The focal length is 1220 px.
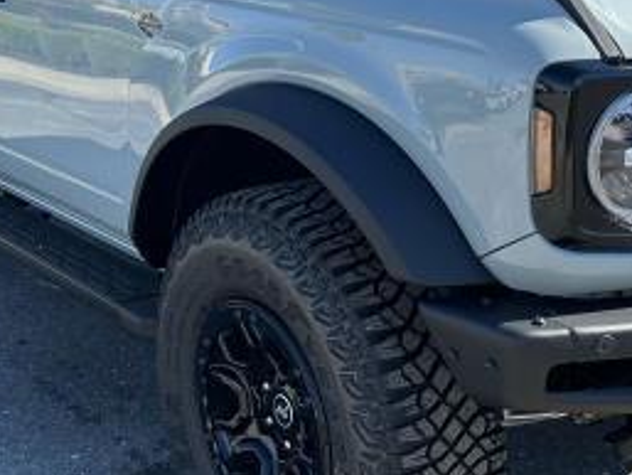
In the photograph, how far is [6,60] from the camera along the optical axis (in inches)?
151

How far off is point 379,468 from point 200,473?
695 millimetres

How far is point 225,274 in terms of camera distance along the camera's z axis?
2.68 m

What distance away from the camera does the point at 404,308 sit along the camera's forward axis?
238 centimetres

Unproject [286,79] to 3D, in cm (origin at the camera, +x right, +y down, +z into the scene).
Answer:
(-6, -34, 261)

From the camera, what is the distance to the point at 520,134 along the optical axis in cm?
210

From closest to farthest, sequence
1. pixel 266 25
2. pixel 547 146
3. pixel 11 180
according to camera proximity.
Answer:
1. pixel 547 146
2. pixel 266 25
3. pixel 11 180

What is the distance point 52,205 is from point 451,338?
1.92 m

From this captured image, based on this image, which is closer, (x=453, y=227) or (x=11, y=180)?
(x=453, y=227)

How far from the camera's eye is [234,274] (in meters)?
2.65

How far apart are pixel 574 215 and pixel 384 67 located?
1.65ft

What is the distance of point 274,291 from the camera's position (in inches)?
99.9

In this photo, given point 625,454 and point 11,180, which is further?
point 11,180

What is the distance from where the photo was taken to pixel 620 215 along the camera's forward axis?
2.14 metres

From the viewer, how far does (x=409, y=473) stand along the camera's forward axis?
7.70 ft

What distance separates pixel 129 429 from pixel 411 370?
161cm

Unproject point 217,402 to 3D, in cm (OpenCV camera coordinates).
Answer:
(-22, 38, 289)

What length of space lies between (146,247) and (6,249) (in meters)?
0.75

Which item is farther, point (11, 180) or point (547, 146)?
point (11, 180)

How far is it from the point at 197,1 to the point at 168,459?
1363mm

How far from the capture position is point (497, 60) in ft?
6.97

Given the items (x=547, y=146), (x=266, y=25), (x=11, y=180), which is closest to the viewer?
(x=547, y=146)

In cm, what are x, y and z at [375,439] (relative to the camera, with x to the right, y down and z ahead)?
(11, 38, 235)
